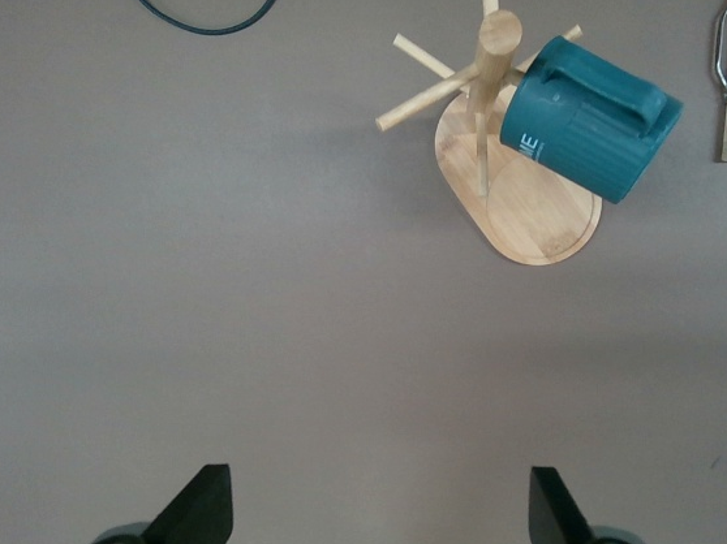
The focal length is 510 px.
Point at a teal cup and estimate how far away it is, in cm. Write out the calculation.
Pixel: (592, 121)
Opposite edges: (521, 83), (654, 155)
Apparent size = √((654 − 521)² + (155 − 83)²) = 151 px
Real size ≈ 9.4 cm
Distance from the camera = focal length × real size / apparent size = 510 × 9.4 / 151 = 31.7 cm
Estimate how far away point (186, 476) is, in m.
0.671
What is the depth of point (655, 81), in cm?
54.7
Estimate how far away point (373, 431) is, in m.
0.641
